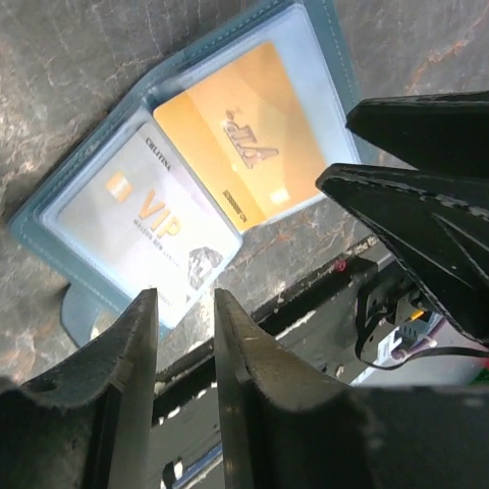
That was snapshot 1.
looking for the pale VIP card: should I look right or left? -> left
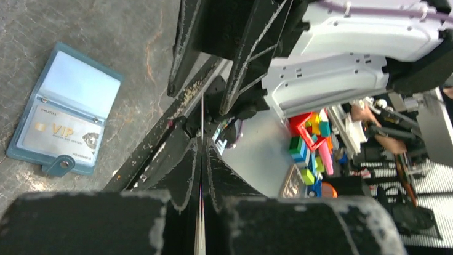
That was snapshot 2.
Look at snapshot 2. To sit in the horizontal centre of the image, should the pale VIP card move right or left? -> right
